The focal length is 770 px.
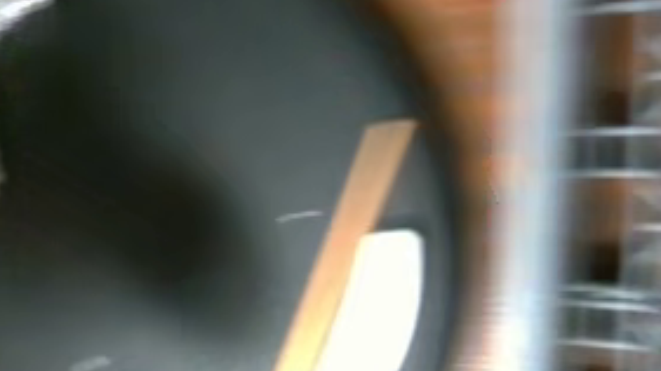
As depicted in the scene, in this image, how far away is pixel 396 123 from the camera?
346 mm

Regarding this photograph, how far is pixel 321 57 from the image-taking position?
0.355m

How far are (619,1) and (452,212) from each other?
0.099m

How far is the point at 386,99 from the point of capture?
1.136ft

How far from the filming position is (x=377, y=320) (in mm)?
355

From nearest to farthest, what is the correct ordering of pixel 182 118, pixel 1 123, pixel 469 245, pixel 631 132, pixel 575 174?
pixel 575 174 < pixel 631 132 < pixel 469 245 < pixel 182 118 < pixel 1 123

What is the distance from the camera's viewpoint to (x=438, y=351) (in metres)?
0.349

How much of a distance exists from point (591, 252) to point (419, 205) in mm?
69

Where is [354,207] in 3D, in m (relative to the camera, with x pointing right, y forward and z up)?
(0.009, 0.356, -0.010)

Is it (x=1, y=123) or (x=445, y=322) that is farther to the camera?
(x=1, y=123)

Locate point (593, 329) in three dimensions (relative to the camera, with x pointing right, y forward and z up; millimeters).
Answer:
(102, 324, -58)

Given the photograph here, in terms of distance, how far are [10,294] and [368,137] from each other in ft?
0.757

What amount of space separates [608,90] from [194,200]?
187 mm

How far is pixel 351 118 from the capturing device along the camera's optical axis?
353 millimetres

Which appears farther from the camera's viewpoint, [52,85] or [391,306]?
[52,85]

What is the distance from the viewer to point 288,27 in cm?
35.8

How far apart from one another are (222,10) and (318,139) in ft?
0.254

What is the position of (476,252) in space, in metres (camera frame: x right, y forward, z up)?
(0.060, 0.344, -0.029)

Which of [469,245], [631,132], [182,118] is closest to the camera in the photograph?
[631,132]

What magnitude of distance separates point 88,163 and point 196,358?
120mm

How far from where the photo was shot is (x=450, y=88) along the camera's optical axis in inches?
13.53

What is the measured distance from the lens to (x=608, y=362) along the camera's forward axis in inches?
12.89

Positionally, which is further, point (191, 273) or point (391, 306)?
point (191, 273)
